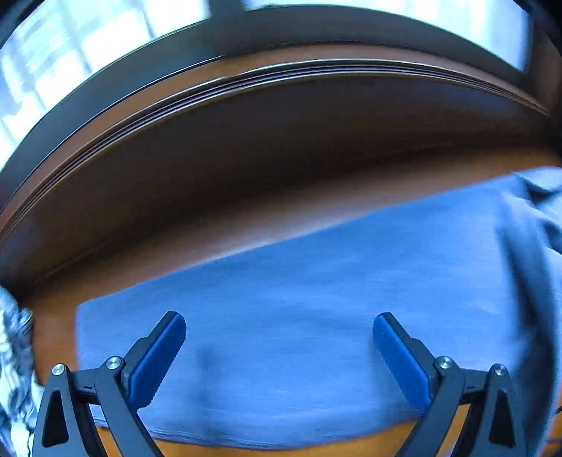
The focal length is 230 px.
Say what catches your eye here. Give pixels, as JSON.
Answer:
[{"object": "patterned cloth", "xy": [6, 363]}, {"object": "blue garment", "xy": [304, 307]}]

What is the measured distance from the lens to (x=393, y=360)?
8.3cm

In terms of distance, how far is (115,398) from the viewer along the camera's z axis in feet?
0.133

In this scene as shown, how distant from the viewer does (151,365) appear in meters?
0.069

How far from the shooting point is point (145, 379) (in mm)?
61

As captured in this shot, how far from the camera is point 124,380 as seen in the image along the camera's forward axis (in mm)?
52

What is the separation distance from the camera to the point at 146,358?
0.067 meters

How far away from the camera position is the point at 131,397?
4.8cm
